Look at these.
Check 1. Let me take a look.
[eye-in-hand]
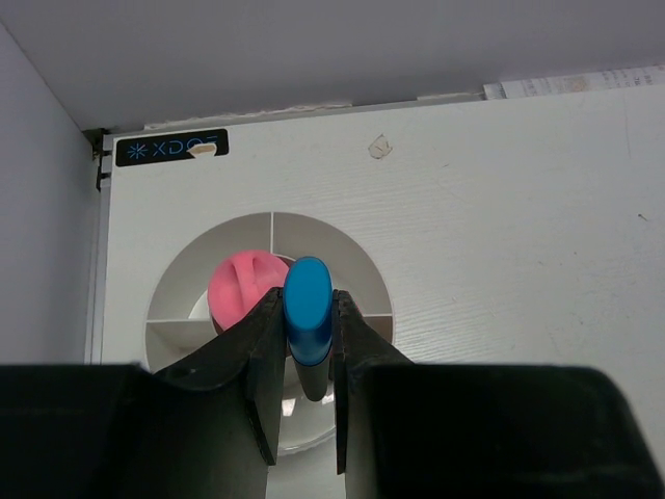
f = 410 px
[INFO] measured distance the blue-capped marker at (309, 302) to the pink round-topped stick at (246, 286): 6.0 cm.
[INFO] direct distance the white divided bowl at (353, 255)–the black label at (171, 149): 24.6 cm.
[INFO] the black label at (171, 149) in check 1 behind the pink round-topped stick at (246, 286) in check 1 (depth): 23.0 cm.
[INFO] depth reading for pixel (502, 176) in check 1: 41.4 cm.
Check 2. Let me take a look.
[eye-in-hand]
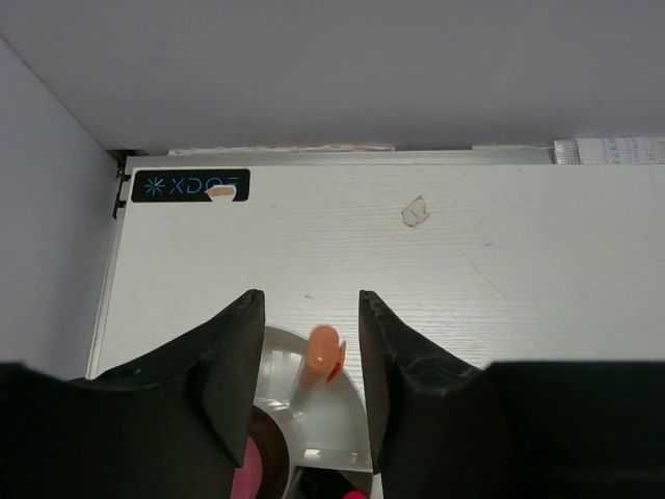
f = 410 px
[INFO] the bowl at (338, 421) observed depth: 23.9 cm.
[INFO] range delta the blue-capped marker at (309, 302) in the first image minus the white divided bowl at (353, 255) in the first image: -14.6 cm.
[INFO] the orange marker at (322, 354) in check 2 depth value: 24.2 cm.
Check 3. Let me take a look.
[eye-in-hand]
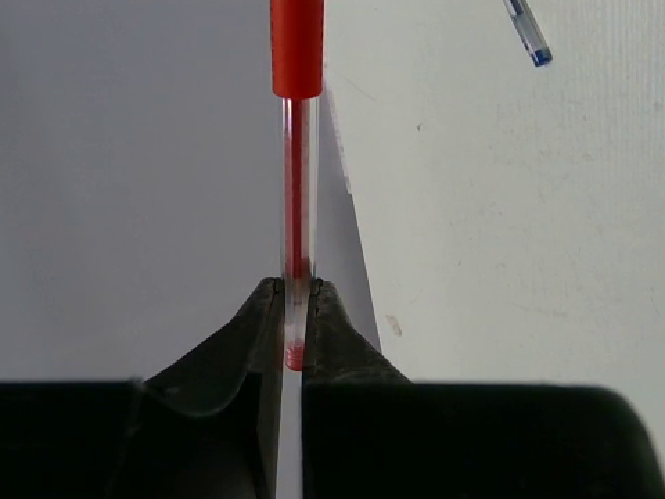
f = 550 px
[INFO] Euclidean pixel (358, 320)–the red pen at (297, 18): 63.7 cm.
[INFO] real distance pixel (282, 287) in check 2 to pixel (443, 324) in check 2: 13.9 cm.
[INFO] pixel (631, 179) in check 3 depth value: 30.2 cm.
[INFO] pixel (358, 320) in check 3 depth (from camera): 71.9 cm.
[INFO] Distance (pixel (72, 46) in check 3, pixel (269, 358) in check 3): 54.9 cm.
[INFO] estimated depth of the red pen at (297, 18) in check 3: 9.8 cm.
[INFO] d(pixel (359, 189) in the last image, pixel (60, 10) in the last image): 36.0 cm.
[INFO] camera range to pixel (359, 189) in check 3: 62.7 cm.
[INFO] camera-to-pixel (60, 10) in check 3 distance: 51.9 cm.
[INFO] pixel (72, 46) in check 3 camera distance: 52.9 cm.
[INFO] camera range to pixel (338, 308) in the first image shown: 11.9 cm.
